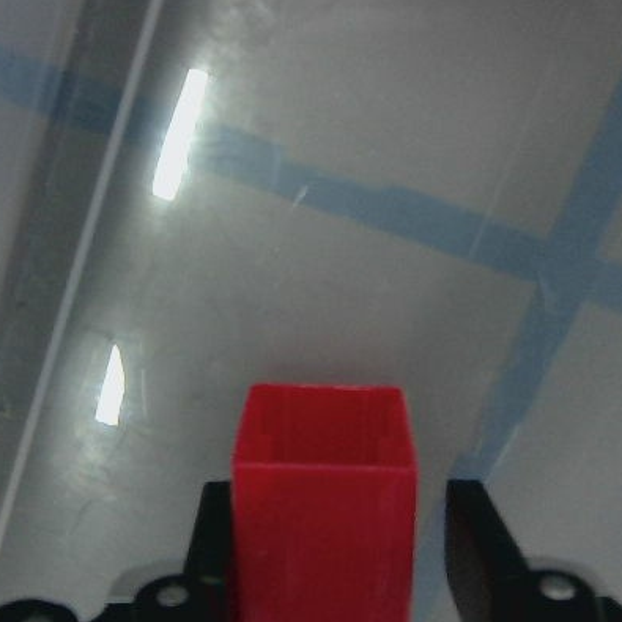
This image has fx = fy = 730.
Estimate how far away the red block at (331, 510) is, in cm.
12.1
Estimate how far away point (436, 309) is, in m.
0.149
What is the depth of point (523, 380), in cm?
15.2
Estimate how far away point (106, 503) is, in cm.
16.6
